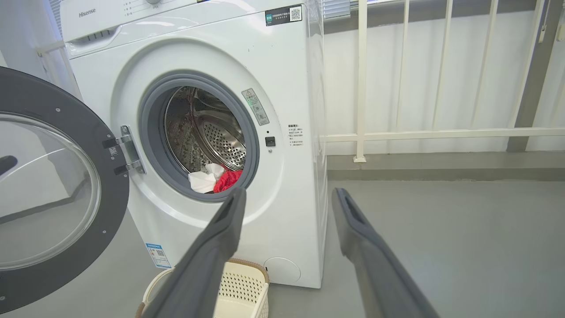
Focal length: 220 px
Is the open door at x=65, y=115 further away from the camera than the basket at x=246, y=283?
Answer: No.
What's the distance from my viewpoint to the point at x=188, y=189, in centimeters? Reply in plain English.
Answer: Its depth is about 58.2 centimetres.
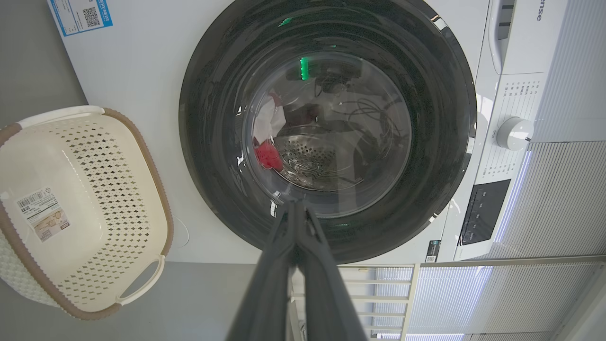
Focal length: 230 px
Is the white washing machine at x=142, y=71 further away from the camera than the point at x=389, y=21?
Answer: Yes.
What's the distance from my viewpoint to the point at x=239, y=193, in centimeters? Reply in plain English.
Answer: Its depth is about 41.1 centimetres.
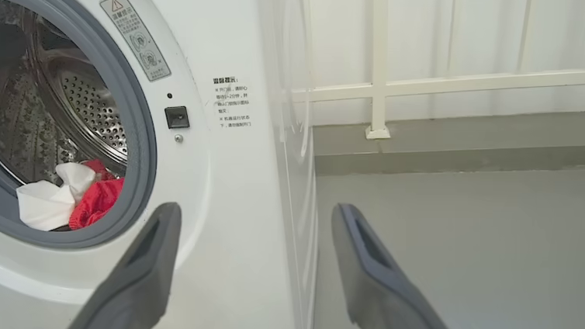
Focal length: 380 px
Is the point at x=257, y=175 further away from the camera than the point at x=256, y=43?
Answer: Yes.
What's the distance from my viewpoint to the point at x=249, y=56, in centimeters? Reply in plain English.
Answer: Its depth is about 29.8 centimetres.
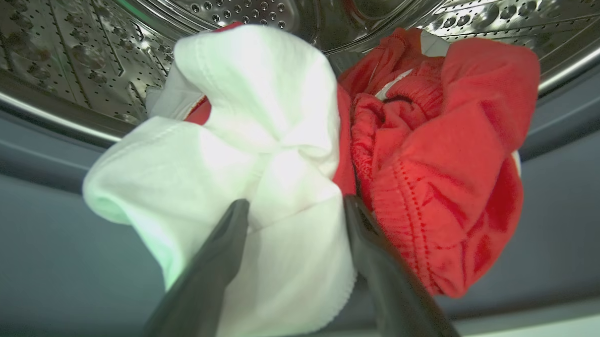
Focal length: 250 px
What's the distance from my viewpoint to the steel drum at x=233, y=3, in centimeters? Reply in plain English.
Answer: Its depth is about 27.3 centimetres.
